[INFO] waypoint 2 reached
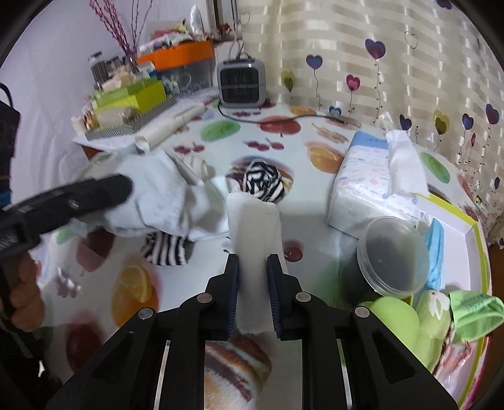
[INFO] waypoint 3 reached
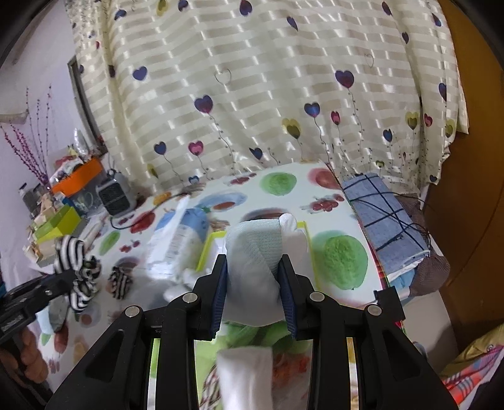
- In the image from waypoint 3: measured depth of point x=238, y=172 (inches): 26.3
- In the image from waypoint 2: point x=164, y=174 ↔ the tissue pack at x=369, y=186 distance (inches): 6.5
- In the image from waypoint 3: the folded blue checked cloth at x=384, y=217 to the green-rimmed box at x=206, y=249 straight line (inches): 20.0
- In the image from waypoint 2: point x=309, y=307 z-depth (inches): 2.7
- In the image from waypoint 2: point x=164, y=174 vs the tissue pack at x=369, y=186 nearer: point x=164, y=174
